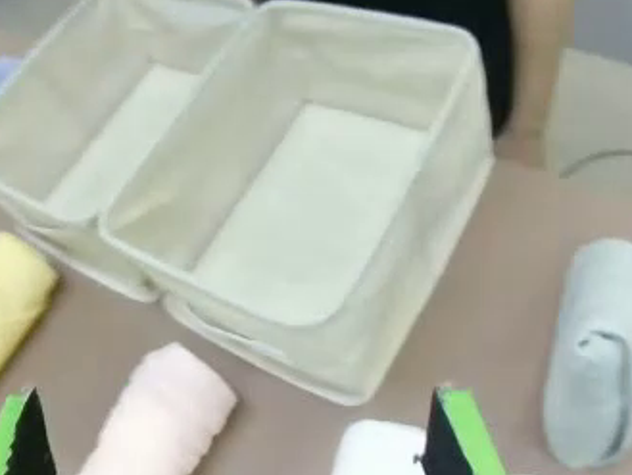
est. distance pixel (364, 210) to the pink roll located at (131, 470): 31 centimeters.
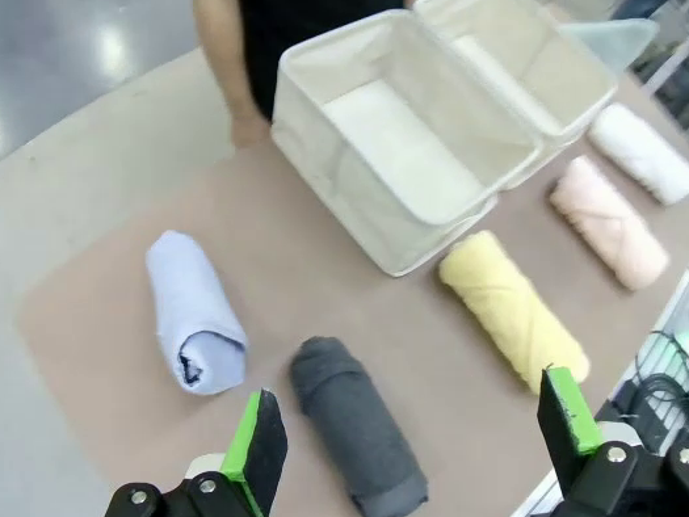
est. distance the dark grey roll located at (357, 425) to pixel (525, 434): 25 centimeters.
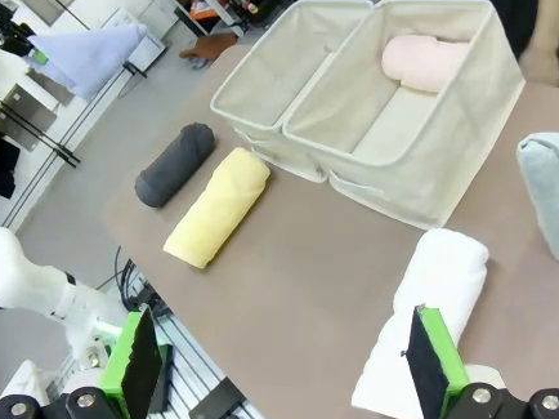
est. distance the white roll located at (439, 271) to pixel (139, 154): 308 centimeters.
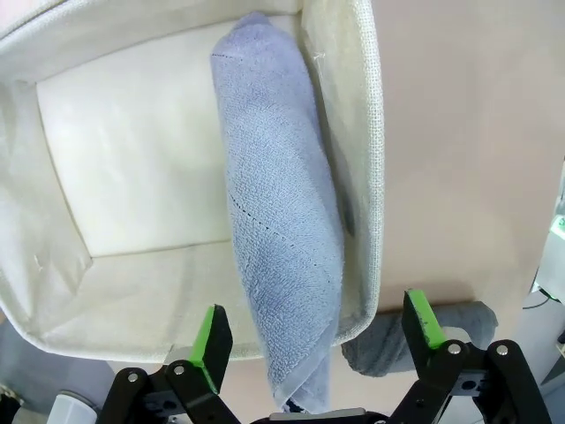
est. distance pixel (290, 359) to the blue towel located at (282, 230): 6 centimeters.
